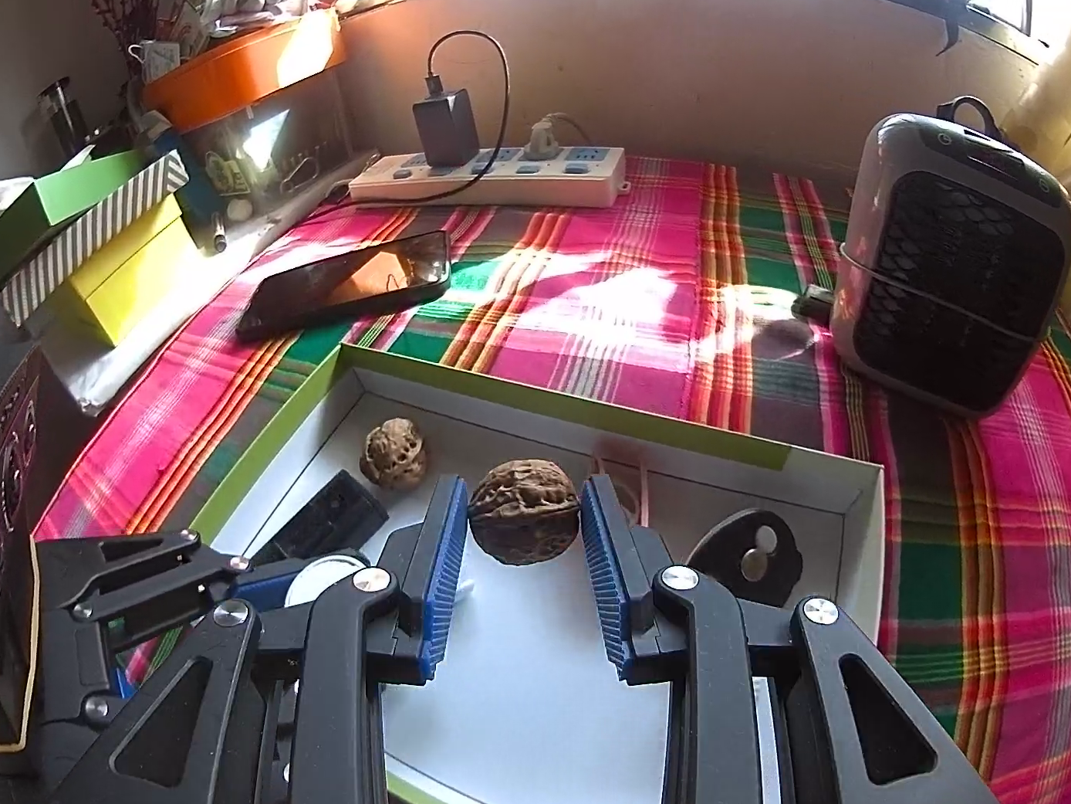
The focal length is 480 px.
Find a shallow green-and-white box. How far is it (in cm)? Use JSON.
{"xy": [528, 748], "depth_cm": 11.7}
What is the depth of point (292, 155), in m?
0.48
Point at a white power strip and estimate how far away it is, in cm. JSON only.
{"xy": [584, 177], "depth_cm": 34.0}
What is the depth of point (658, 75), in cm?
38.7
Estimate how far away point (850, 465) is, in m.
0.13
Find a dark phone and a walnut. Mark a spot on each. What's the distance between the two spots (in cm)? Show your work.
Dark phone: pixel (387, 277), depth ≈ 30.3 cm
Walnut: pixel (524, 507), depth ≈ 11.5 cm
Offset in the image plane ≈ 13.0 cm
Depth offset = 30.3 - 11.5 = 18.8 cm
Distance = √(offset in the image plane² + depth offset²) = √(13.0² + 18.8²) = 22.9 cm
